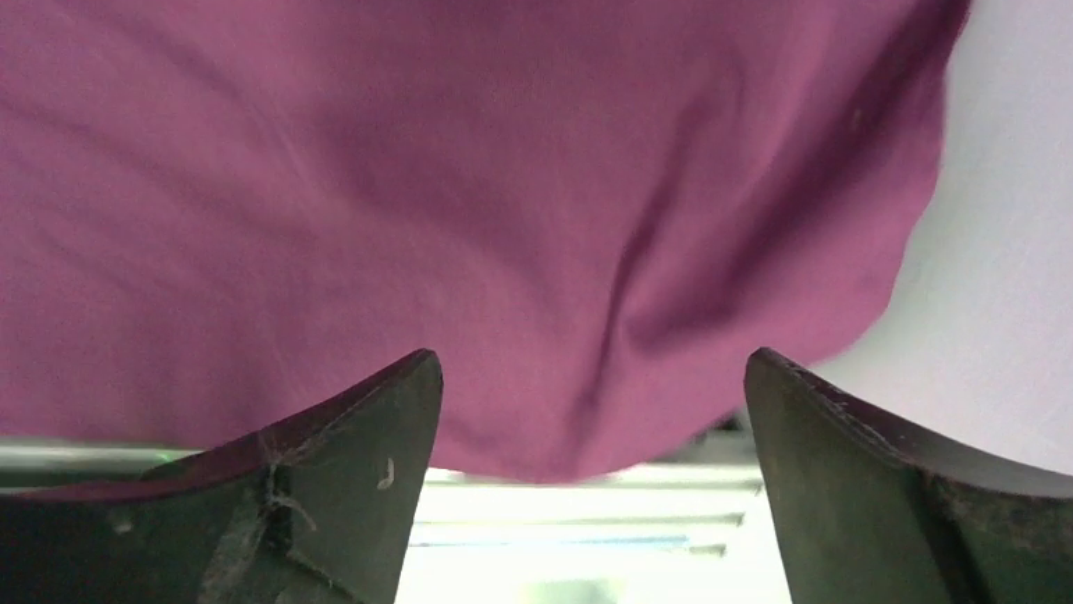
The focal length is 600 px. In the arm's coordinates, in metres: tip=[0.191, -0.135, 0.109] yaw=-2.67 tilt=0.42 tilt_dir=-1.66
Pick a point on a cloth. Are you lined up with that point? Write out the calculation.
Cloth: at (551, 162)
Going straight down, the gripper lands at: (532, 200)
Gap right in the picture ~ 0.008 m
Gap up in the picture ~ 0.015 m
Picture right, in the arm's axes = (cos(yaw), sin(yaw)) = (cos(-2.67), sin(-2.67)) = (-0.891, -0.454)
Picture up, in the arm's axes = (-sin(yaw), cos(yaw)) = (0.454, -0.891)
Move = gap right * picture right + gap up * picture up = 0.008 * (-0.891, -0.454) + 0.015 * (0.454, -0.891) = (0.000, -0.017) m
Goal = tip + move = (0.191, -0.135) + (0.000, -0.017) = (0.191, -0.152) m
Length of the move = sqrt(0.000**2 + (-0.017)**2) = 0.017 m
Lined up (within 0.02 m)? 0.017 < 0.02, so yes
